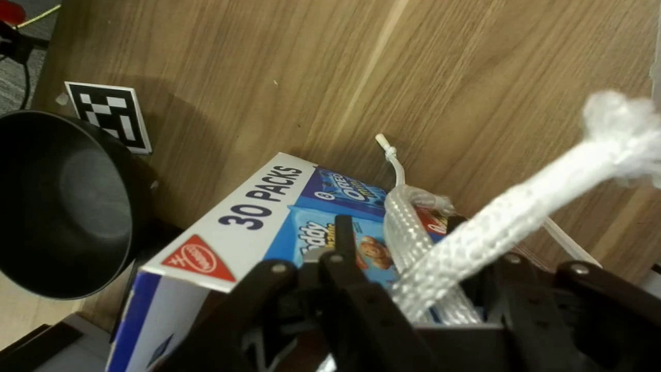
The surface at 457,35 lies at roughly 331 millimetres from the camera.
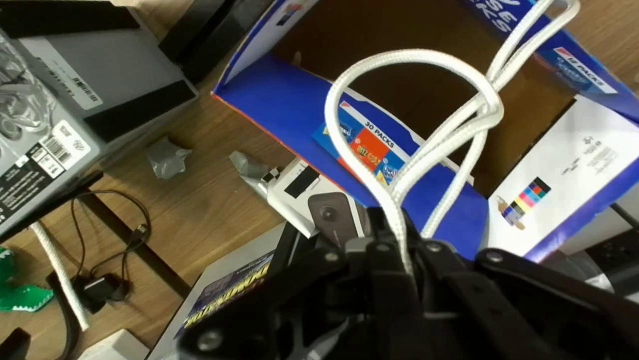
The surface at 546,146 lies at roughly 286 millimetres from the camera.
